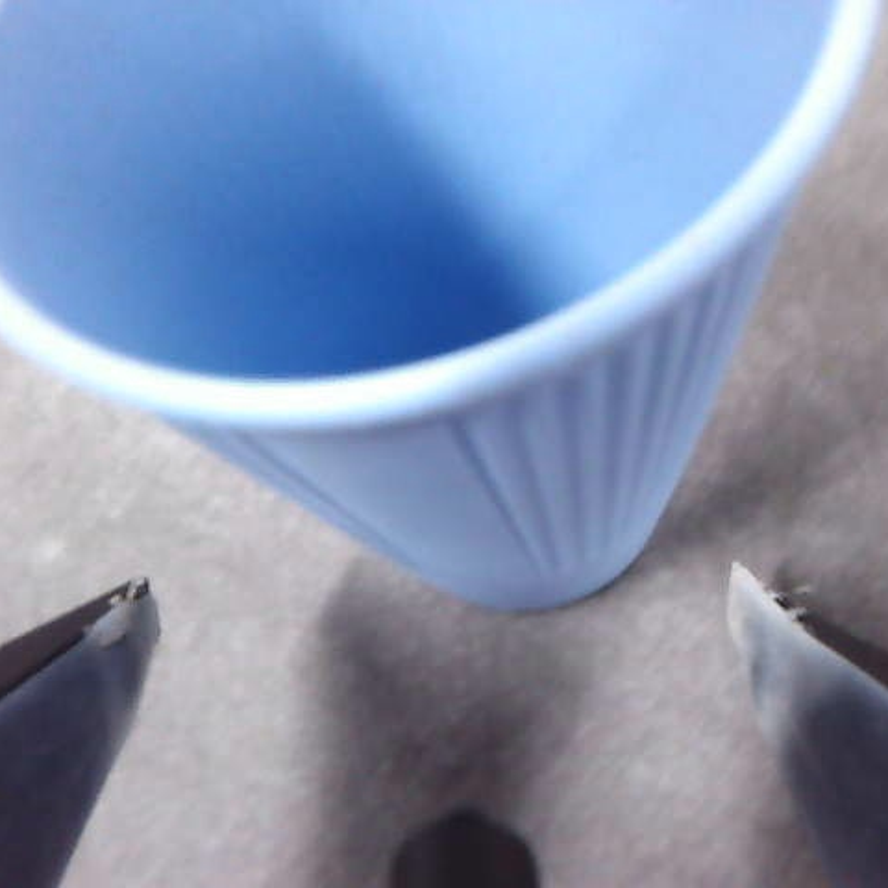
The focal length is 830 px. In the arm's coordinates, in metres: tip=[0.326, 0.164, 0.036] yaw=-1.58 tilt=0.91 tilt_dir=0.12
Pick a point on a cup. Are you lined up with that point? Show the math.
Cup: pixel (426, 258)
Spot straight below the gripper: (450, 602)
Gap right in the picture ≈ -0.003 m
Gap up in the picture ≈ 0.060 m
Picture right, in the arm's axes = (cos(yaw), sin(yaw)) = (cos(-1.58), sin(-1.58)) = (-0.009, -1.000)
Picture up, in the arm's axes = (-sin(yaw), cos(yaw)) = (1.000, -0.009)
Move = gap right · picture right + gap up · picture up = -0.003 · (-0.009, -1.000) + 0.060 · (1.000, -0.009) = (0.060, 0.002) m
Goal = tip + move = (0.326, 0.164) + (0.060, 0.002) = (0.386, 0.166) m
Length of the move = √(0.060² + 0.002²) = 0.060 m
Lined up (within 0.02 m)? 0.060 ≥ 0.02, so no
